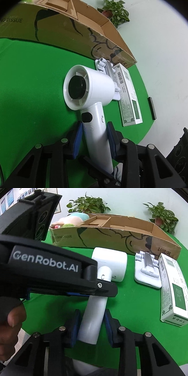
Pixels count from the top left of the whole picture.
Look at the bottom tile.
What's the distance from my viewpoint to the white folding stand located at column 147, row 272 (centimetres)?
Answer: I'd say 16 centimetres.
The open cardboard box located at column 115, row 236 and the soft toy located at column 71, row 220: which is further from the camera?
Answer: My answer is the soft toy.
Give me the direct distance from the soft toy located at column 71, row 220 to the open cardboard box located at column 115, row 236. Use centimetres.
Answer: 16 centimetres
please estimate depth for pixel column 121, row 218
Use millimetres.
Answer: Roughly 405 millimetres.
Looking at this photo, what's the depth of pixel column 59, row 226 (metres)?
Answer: Somewhere near 0.24 metres.
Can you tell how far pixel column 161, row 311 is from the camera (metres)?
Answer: Roughly 0.12 metres.
